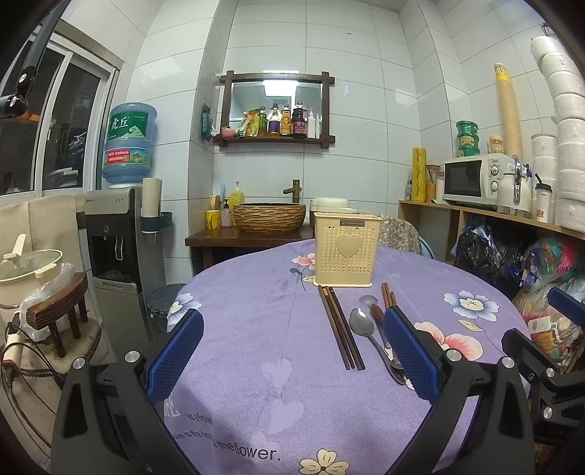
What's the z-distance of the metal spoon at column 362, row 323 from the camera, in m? 0.313
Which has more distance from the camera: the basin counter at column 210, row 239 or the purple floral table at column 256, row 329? basin counter
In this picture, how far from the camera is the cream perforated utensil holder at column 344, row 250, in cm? 46.2
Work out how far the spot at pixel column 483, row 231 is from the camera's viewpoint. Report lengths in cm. 72.0
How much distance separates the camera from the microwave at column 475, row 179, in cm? 79.3
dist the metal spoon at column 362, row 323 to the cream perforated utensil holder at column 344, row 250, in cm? 18.3
